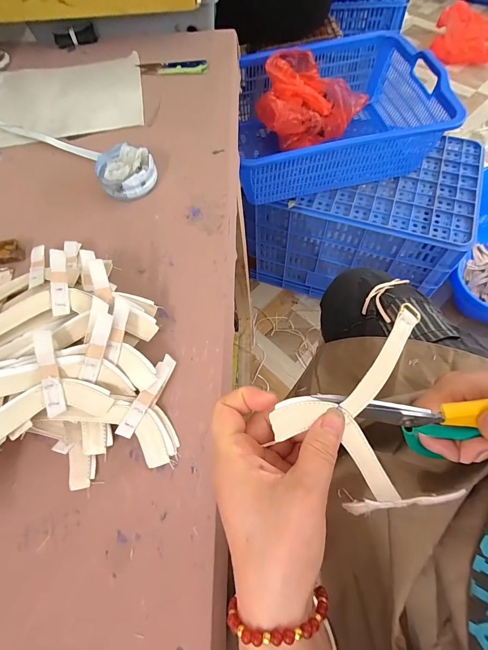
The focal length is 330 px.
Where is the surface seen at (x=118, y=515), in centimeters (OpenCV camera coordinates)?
(-10.1, 15.3, 26.8)

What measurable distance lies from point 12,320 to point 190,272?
17.1 cm

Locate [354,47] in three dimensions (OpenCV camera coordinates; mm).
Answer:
(285, -715, 856)

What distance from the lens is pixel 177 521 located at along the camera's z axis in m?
0.265

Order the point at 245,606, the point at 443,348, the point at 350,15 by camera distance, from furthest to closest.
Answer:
1. the point at 350,15
2. the point at 443,348
3. the point at 245,606

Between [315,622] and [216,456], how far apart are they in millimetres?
95

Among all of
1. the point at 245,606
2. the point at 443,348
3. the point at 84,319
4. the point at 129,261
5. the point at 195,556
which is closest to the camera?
the point at 245,606

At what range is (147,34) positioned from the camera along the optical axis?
0.588 m

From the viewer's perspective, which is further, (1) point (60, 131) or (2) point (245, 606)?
(1) point (60, 131)

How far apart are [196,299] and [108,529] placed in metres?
0.219

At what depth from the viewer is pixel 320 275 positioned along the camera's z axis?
103.9 centimetres

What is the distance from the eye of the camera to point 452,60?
1641 millimetres

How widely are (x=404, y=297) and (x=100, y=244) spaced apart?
0.432 m

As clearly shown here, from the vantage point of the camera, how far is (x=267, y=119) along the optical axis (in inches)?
32.59

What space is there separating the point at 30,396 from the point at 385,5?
180.1 centimetres

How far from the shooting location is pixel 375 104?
3.161 feet

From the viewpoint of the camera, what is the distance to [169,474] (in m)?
0.280

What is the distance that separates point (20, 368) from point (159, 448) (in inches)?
4.98

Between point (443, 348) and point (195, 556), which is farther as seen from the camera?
point (443, 348)

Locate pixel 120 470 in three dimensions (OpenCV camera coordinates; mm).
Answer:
(-105, 123, 281)

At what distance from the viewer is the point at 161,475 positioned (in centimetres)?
28.0

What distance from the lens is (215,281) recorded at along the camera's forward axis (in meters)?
0.366

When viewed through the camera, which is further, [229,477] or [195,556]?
[195,556]
